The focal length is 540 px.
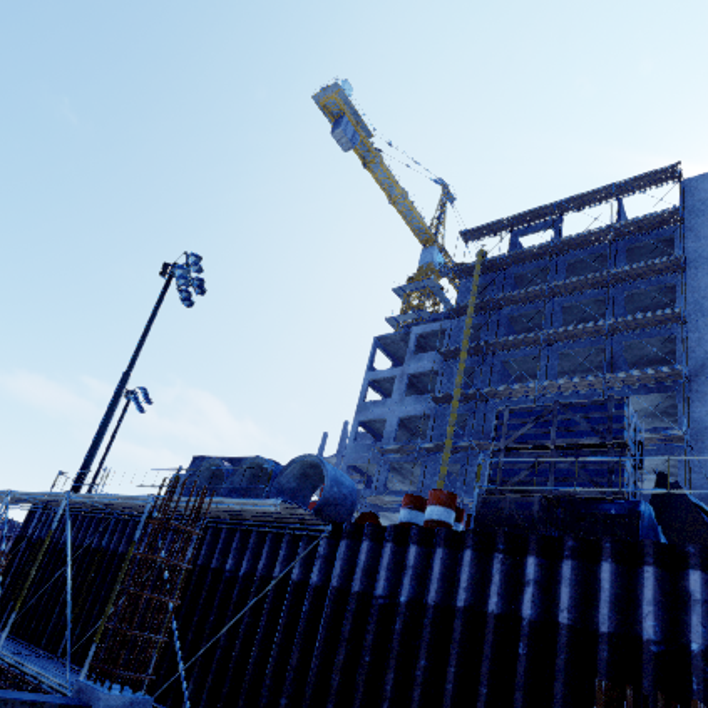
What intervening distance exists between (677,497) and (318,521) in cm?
723

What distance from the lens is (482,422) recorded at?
3790 cm

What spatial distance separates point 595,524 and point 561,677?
8.70 ft

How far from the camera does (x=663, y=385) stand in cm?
3225

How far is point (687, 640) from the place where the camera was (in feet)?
20.2

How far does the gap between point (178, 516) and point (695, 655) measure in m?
10.8

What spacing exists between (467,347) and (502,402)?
15.7 feet

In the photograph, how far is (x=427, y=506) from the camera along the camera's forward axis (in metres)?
9.92

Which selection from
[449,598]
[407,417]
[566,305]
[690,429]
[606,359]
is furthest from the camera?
[407,417]

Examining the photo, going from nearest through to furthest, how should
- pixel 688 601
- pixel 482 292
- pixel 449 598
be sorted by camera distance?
pixel 688 601, pixel 449 598, pixel 482 292

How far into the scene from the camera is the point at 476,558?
8161 millimetres

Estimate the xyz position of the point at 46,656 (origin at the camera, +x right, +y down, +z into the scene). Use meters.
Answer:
(-7.82, 7.71, 12.42)

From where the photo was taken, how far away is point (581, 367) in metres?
39.5

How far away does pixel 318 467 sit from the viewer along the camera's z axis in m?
12.6

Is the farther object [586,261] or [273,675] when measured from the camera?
[586,261]

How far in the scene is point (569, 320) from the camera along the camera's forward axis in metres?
41.8

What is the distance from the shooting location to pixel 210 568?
37.9ft

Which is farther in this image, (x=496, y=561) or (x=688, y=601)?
(x=496, y=561)

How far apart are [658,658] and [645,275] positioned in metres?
35.0

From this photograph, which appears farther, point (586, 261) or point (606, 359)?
point (586, 261)

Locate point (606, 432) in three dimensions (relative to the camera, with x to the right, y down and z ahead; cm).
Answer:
(418, 137, 896)

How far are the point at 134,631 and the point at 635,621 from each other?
6.06m

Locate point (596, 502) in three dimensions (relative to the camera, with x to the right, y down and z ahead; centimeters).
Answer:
(389, 245, 853)
